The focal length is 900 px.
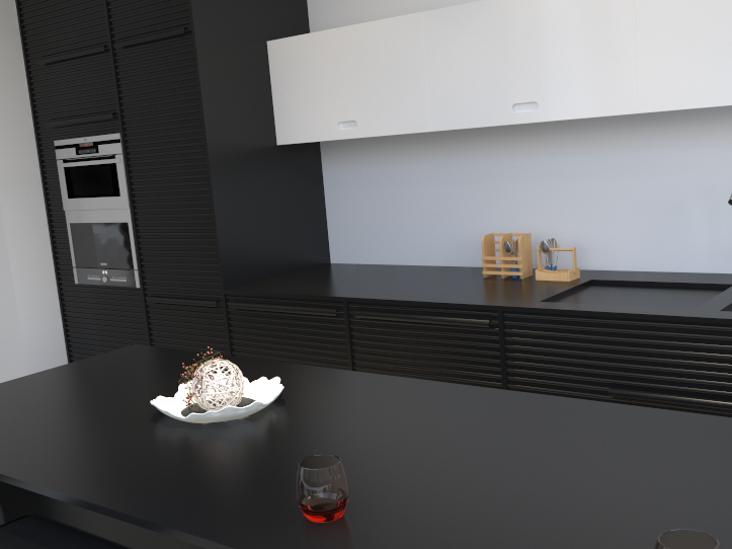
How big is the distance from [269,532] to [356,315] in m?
2.26

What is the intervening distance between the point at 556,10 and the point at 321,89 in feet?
4.08

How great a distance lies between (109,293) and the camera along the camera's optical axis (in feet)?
16.1

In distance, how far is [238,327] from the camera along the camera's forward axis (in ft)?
14.2

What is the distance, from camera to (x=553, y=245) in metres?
3.93

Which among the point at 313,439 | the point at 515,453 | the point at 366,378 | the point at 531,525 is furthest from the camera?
the point at 366,378

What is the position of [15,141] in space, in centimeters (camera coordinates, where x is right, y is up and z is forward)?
(-196, 74, 497)

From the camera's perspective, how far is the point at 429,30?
393cm

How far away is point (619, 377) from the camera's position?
3.17 meters

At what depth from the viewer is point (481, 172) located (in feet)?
14.1

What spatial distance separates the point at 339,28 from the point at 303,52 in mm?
250

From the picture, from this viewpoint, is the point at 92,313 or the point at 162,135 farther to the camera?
the point at 92,313

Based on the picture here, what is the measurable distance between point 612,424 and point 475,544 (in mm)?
648

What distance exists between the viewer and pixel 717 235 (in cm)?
368

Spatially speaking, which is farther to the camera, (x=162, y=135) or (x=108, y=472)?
(x=162, y=135)

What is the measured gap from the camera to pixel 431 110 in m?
4.00

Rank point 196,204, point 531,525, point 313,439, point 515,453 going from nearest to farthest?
point 531,525, point 515,453, point 313,439, point 196,204

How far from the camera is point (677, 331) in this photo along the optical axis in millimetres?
3019

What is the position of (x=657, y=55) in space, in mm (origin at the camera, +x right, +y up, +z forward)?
(1071, 805, 3366)

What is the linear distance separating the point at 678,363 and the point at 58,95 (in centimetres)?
354

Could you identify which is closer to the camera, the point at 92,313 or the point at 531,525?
the point at 531,525

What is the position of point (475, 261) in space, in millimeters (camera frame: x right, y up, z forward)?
(531, 61, 4394)

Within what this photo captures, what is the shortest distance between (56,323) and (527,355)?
3.03 meters
